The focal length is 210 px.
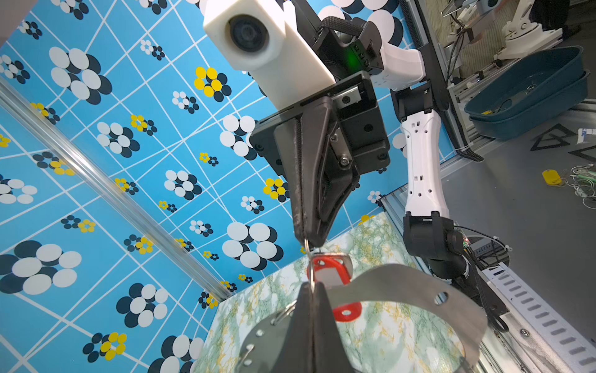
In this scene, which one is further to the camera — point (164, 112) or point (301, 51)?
point (164, 112)

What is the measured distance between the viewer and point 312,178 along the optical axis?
115mm

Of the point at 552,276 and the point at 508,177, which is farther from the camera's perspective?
the point at 508,177

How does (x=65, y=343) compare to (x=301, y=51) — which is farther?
(x=65, y=343)

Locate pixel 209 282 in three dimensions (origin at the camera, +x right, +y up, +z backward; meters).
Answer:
(-0.394, -0.398, -0.808)

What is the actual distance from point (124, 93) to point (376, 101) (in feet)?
2.233

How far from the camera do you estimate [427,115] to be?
0.392 metres

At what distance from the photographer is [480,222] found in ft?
1.483

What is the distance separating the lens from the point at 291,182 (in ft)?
0.393

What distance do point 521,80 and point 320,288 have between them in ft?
2.832

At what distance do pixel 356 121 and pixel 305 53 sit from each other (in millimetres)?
56

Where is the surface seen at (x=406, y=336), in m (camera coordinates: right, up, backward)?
(0.172, -0.275, -0.375)

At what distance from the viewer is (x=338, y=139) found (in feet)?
0.492

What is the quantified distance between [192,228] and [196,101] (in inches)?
15.86

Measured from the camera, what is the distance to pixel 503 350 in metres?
0.302

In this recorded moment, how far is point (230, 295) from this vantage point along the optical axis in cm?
84.8

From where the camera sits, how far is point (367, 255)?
0.548m

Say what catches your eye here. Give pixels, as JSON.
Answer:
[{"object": "wire ring", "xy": [310, 268]}, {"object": "red key tag", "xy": [329, 262]}]
